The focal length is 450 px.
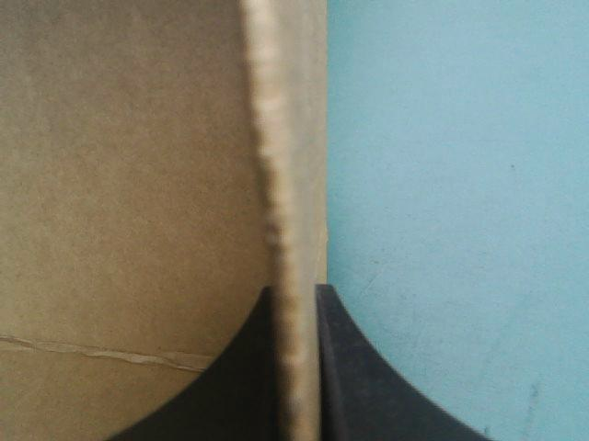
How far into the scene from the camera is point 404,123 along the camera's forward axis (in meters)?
0.34

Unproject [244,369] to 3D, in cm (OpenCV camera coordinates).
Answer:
(-0.8, 3.0, 7.9)

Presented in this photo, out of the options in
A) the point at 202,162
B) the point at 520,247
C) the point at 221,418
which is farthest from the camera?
the point at 520,247

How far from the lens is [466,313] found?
300mm

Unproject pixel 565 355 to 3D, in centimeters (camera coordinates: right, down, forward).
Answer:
(17.1, 9.8, 28.9)

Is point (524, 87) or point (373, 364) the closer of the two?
point (373, 364)

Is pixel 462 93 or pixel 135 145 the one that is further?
pixel 462 93

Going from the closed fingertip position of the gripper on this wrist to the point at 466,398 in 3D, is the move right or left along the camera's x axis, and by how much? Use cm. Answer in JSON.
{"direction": "right", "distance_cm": 10.6}

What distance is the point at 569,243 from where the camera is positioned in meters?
0.31

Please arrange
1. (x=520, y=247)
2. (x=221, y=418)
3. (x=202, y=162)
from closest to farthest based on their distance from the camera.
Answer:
(x=221, y=418), (x=202, y=162), (x=520, y=247)

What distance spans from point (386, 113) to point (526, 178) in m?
0.11

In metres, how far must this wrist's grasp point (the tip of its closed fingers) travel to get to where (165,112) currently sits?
0.10

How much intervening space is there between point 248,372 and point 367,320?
0.783 feet

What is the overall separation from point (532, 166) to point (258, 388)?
1.029 ft

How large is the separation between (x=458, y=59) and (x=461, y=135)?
0.07m

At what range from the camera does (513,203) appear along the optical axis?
0.32 meters

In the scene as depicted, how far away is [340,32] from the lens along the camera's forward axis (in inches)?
14.69

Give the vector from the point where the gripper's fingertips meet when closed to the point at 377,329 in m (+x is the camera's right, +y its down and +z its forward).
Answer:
(0.054, 0.054, 0.180)

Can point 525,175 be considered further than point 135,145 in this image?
Yes

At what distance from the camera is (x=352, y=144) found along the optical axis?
1.125ft

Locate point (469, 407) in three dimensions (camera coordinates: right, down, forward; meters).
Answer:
(0.109, 0.129, 0.284)

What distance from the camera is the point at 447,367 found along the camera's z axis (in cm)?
29.2

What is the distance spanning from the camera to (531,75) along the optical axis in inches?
13.74

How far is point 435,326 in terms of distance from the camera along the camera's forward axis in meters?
0.30

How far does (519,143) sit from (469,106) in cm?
4.5

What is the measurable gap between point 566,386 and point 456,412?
7.0 centimetres

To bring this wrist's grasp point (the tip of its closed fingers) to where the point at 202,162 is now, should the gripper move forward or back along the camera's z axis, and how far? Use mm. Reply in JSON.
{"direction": "forward", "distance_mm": 55}
